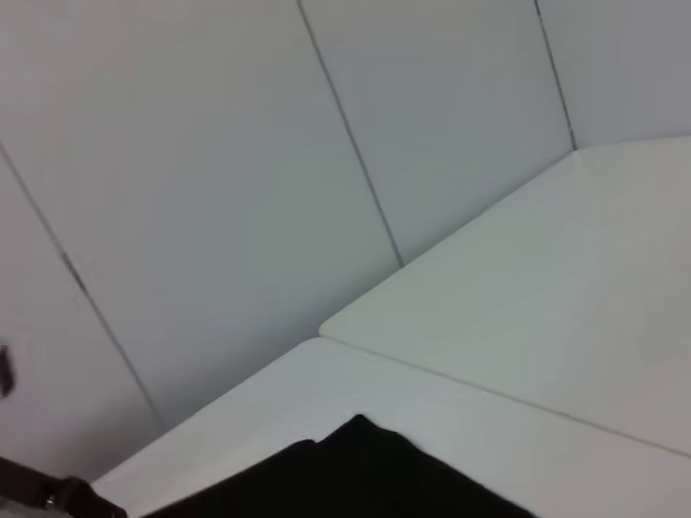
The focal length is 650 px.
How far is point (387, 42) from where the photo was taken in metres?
0.88

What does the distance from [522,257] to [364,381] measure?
26.1 cm

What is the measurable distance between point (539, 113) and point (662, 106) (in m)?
0.18

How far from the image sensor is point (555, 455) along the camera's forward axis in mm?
472

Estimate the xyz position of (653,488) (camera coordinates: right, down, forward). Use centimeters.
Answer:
(18.9, 14.2, 41.3)

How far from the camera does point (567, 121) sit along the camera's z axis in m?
1.06

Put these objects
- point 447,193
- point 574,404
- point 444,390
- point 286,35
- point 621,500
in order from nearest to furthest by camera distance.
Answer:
point 621,500, point 574,404, point 444,390, point 286,35, point 447,193

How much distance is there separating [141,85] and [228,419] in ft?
1.26

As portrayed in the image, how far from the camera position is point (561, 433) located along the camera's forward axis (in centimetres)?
49.1

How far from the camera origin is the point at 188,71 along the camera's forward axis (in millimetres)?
761

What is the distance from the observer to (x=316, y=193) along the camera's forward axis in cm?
86.3

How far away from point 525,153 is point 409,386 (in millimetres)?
535

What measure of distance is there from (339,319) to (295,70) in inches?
12.67

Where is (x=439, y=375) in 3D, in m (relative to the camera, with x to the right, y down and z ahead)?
(0.086, 0.110, 0.633)

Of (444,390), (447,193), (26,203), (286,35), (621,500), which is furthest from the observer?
(447,193)

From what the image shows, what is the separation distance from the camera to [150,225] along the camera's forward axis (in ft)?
2.52

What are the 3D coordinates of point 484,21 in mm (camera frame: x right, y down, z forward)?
(191, -346, 949)

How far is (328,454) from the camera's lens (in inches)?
22.72

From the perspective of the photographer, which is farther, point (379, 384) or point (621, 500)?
point (379, 384)

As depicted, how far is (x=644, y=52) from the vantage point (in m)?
0.90

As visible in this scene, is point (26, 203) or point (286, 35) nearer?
point (26, 203)

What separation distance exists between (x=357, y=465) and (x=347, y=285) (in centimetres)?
38.4

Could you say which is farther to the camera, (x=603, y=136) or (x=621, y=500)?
(x=603, y=136)
